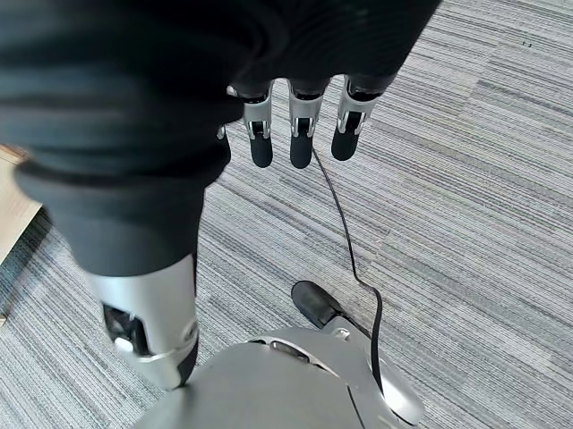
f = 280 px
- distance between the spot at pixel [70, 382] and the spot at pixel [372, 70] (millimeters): 840
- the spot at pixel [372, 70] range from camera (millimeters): 90
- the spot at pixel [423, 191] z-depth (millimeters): 599
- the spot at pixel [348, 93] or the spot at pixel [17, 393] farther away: spot at pixel [17, 393]
